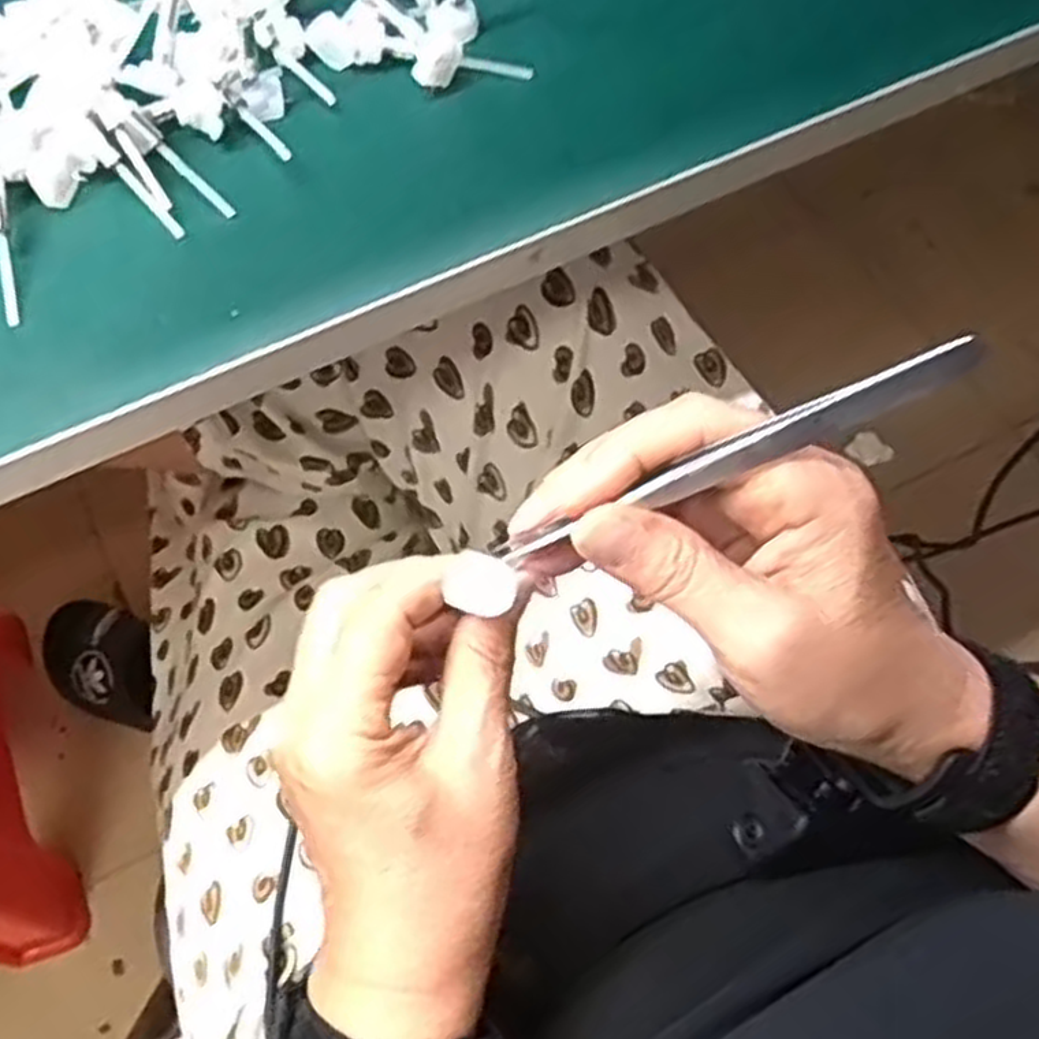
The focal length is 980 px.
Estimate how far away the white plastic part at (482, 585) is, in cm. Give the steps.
Opposite edges: (445, 573), (519, 599)
Actual size across the view ≈ 2.3 cm
Apparent size = √((519 − 445)² + (599 − 573)²) = 78 px
Depth = focal length × actual size / apparent size = 980 × 2.3 / 78 = 28.9 cm
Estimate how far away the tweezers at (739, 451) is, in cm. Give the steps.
Opposite edges: (509, 566), (981, 348)
Actual size across the view ≈ 14.0 cm
Apparent size = √((981 − 509)² + (566 − 348)²) = 520 px
Depth = focal length × actual size / apparent size = 980 × 14.0 / 520 = 26.4 cm
